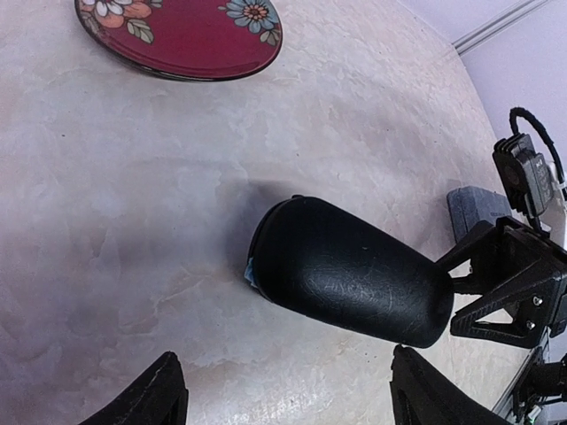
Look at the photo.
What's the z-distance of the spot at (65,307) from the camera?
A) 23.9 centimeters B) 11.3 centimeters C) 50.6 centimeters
B
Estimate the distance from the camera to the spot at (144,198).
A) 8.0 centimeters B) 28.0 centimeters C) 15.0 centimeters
C
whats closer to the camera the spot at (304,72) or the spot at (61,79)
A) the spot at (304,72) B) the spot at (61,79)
B
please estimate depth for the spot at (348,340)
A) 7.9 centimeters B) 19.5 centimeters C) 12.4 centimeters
B
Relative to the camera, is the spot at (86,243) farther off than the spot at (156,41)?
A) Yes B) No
B
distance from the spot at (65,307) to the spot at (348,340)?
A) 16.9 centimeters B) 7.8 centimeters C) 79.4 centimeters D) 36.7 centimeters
A
